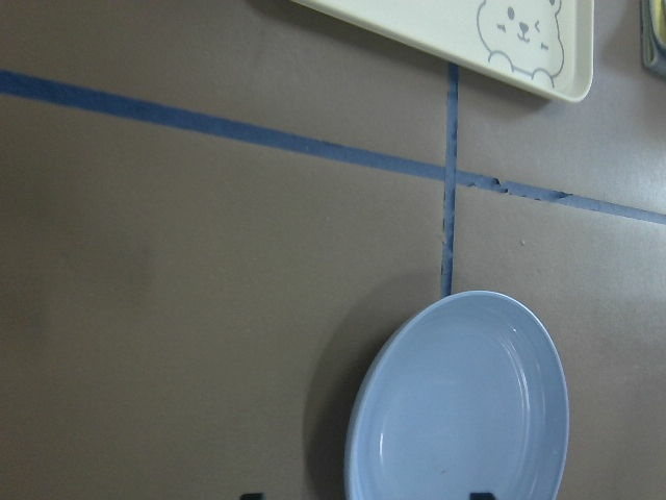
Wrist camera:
Q: the depth at the plate at pixel (x=458, y=406)?
A: about 0.336 metres
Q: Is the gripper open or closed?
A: The gripper looks open.
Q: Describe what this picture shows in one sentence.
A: A light blue round dish and part of a cream tray with a winking cartoon animal on it rest on a brownish-grey surface marked with crossing strips of blue tape.
Q: How far is the spot at pixel (x=269, y=69) from me, looking through this camera?
A: about 0.265 metres
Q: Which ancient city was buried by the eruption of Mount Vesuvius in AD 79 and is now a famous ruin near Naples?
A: Pompeii
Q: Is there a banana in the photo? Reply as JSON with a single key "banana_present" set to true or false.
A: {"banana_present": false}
